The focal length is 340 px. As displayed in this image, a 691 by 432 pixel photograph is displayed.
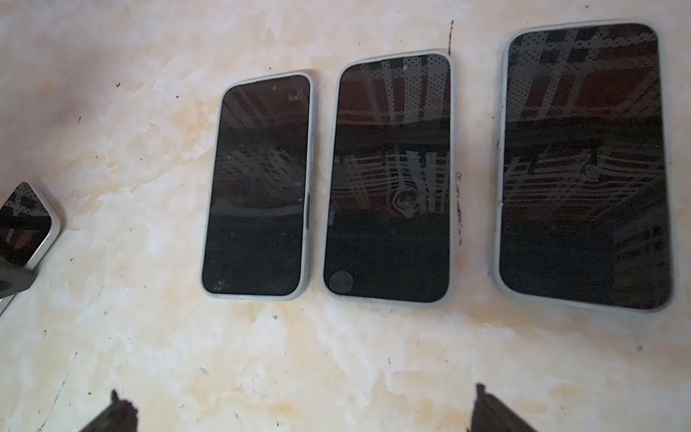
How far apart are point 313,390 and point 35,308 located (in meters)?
0.235

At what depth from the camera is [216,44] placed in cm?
28.5

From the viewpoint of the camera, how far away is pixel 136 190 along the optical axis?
25.7 cm

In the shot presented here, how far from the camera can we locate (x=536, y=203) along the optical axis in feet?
0.632

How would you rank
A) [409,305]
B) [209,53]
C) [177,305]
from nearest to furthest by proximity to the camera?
[409,305], [177,305], [209,53]

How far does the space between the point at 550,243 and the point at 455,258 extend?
0.045 meters

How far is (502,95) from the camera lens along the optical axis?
214mm

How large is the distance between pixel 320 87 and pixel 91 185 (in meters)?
0.207

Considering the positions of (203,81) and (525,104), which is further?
(203,81)

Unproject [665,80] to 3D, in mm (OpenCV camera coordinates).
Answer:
(170, -68, 211)

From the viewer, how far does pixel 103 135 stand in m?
0.281

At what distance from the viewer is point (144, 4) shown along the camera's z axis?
1.043ft

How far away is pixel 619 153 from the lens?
0.192 metres

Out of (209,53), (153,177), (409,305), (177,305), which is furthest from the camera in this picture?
(209,53)

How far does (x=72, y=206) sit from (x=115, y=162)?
51 mm

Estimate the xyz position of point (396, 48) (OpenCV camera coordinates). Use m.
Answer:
(0.034, -0.108, 0.249)

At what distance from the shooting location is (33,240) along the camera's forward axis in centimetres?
25.0

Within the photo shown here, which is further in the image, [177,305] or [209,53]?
[209,53]

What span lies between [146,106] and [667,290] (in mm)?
355

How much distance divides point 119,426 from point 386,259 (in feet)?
0.477

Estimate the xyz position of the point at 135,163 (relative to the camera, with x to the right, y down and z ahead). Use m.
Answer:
(-0.175, -0.041, 0.265)

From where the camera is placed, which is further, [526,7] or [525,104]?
[526,7]

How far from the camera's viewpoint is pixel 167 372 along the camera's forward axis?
0.688 ft
